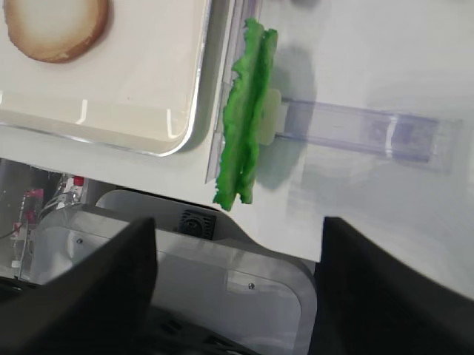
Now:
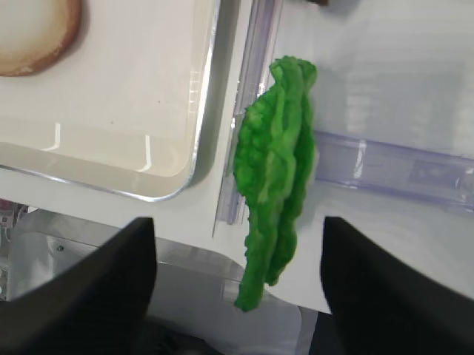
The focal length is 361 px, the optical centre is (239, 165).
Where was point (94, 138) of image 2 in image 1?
[113, 111]
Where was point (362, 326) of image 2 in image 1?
on the gripper
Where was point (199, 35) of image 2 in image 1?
[198, 26]
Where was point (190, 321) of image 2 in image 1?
[196, 312]
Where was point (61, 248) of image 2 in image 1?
[80, 240]
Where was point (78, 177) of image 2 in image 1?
[99, 139]
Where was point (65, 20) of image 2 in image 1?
[95, 16]
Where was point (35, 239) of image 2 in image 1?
[57, 232]
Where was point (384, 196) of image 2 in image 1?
[348, 152]
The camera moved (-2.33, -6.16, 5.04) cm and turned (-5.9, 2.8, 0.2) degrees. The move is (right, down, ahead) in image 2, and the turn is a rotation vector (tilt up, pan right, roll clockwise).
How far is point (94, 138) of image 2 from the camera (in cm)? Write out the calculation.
In image 1: (113, 111)
Lens distortion: small
With the camera's turn undone = (113, 111) rotated by (5.9, -2.8, -0.2) degrees = (90, 71)
Disparity in y = 71 − 138 = -67 px
Pixels from centre = 71 − 165 = -94 px
Depth = (focal length × move down − pixels from centre × move ahead) / disparity = (361 × (-6.16) − (-94) × 5.04) / (-67) = (-2223.76 − (-473.76)) / (-67) = -1750 / (-67) = 26.1 cm
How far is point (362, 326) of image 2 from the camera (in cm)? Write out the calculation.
In image 1: it moves with the camera, so can't triangulate
Estimated depth ≈ 8.8 cm
